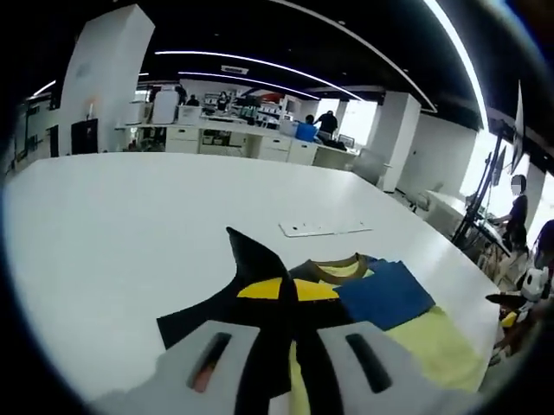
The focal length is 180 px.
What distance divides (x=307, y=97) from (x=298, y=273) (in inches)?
264.74

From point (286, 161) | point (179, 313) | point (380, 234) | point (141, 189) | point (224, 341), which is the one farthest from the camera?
point (286, 161)

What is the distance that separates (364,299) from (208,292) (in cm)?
24.4

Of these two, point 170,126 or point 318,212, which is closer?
point 318,212

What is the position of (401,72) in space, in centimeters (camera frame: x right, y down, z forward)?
(215.1, -244.2, 220.4)

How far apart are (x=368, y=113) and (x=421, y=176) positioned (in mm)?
2431

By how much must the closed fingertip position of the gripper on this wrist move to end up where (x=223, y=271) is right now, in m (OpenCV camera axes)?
(-0.093, 0.055, 0.133)

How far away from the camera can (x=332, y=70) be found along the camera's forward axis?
139.16 inches

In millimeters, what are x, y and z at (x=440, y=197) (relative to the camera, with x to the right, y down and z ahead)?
(1977, -75, 1712)

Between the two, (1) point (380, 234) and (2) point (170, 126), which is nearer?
(1) point (380, 234)

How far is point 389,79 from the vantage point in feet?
9.37

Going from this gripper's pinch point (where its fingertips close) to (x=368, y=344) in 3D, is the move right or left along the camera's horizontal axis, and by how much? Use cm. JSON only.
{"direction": "right", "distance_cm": 3.4}

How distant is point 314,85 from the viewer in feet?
17.09

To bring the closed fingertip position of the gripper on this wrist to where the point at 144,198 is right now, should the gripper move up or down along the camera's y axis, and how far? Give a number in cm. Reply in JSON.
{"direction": "up", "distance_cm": 6.3}

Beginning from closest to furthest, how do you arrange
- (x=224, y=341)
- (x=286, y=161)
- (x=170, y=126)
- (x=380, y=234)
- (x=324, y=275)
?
(x=224, y=341)
(x=324, y=275)
(x=380, y=234)
(x=170, y=126)
(x=286, y=161)

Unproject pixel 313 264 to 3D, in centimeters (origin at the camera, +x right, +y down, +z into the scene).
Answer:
(4.9, 10.6, 30.4)

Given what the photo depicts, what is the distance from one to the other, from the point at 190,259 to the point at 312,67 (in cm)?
496.9

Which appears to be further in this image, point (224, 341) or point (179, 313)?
point (179, 313)

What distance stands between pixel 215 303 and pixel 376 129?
178.97 inches

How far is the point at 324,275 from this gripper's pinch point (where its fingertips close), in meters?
0.19

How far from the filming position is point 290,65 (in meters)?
3.63

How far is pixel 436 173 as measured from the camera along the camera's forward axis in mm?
3328

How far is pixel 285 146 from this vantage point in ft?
7.11

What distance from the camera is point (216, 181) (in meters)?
0.55

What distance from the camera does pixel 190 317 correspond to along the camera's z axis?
171 millimetres

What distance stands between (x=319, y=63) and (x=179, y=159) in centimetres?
429.2

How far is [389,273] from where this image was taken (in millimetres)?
317
